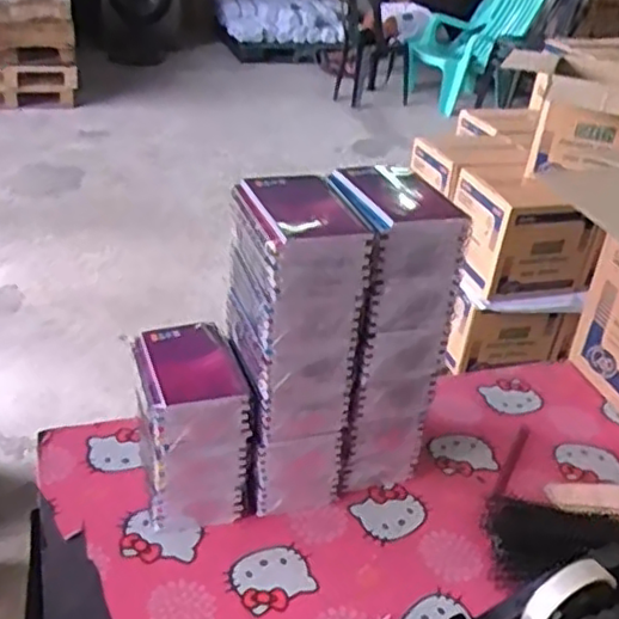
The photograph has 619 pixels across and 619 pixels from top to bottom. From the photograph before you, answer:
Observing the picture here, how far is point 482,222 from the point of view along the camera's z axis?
2387 mm

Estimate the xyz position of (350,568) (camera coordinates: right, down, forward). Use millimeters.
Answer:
(43, 267, 777)

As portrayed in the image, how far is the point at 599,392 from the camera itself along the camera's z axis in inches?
43.52

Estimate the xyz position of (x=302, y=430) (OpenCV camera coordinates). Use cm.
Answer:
(-0.7, 12.3, 76.6)

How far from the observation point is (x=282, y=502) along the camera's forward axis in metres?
0.824

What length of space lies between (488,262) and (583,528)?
1.628 meters

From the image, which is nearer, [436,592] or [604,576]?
[604,576]

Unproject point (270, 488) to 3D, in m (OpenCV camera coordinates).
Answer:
(-0.041, 0.189, 0.799)

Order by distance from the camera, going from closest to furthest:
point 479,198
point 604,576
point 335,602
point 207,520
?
point 604,576 → point 335,602 → point 207,520 → point 479,198

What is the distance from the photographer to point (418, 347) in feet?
2.522

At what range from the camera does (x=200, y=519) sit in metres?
0.807

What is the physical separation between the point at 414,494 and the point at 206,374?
291 millimetres

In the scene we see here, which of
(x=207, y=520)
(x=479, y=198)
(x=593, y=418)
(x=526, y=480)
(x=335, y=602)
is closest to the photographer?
(x=335, y=602)

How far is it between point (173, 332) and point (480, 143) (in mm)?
2232

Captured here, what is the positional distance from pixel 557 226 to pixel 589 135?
0.281 metres

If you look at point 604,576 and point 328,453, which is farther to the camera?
point 328,453

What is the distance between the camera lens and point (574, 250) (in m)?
2.374

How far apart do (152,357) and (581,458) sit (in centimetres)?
55.6

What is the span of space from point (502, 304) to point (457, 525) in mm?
1690

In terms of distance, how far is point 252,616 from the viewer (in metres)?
0.715

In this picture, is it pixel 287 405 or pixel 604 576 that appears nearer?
pixel 604 576

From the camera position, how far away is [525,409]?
1.051m

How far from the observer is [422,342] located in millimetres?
766
